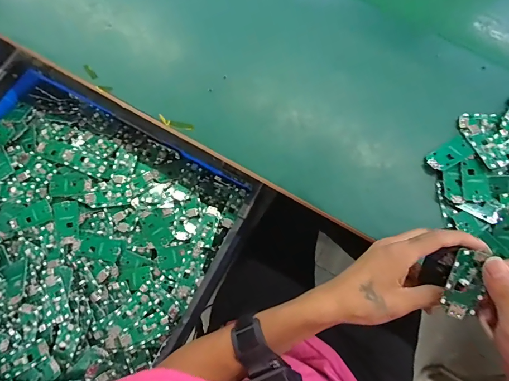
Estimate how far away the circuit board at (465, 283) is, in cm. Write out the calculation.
Edges: (476, 250), (457, 318)
Physical span ≈ 6.5 cm
Span in the image = √((476 - 457)² + (318 - 250)²) = 71 px
Focal length ≈ 330 px
Depth = focal length · physical span / span in the image = 330 · 6.5 / 71 = 30.2 cm
